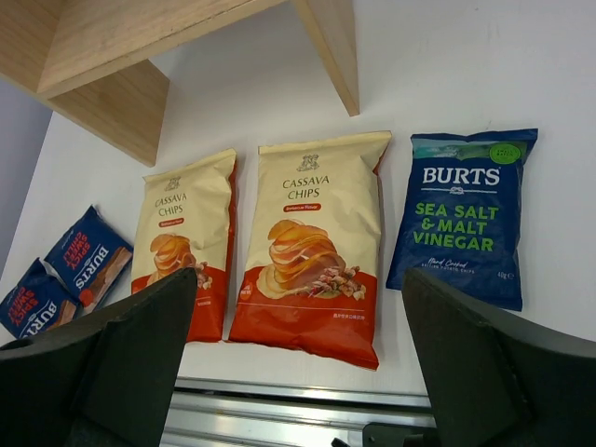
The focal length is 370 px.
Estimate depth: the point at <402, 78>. 50.8 cm
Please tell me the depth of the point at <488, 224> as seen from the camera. 37.6 cm
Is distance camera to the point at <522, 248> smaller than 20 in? Yes
